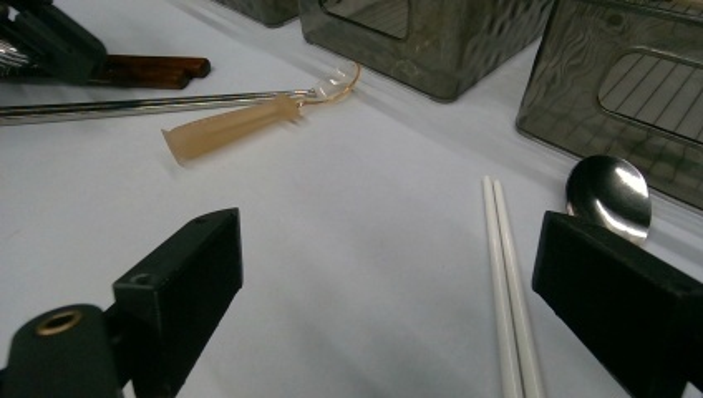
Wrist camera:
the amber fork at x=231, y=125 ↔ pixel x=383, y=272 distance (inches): 5.0
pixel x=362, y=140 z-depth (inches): 8.4
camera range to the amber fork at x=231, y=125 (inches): 8.4
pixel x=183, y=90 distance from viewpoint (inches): 10.4
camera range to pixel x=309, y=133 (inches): 8.7
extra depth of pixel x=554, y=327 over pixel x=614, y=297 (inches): 2.5
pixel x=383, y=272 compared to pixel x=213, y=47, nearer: pixel x=383, y=272
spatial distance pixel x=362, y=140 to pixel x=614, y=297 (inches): 6.3
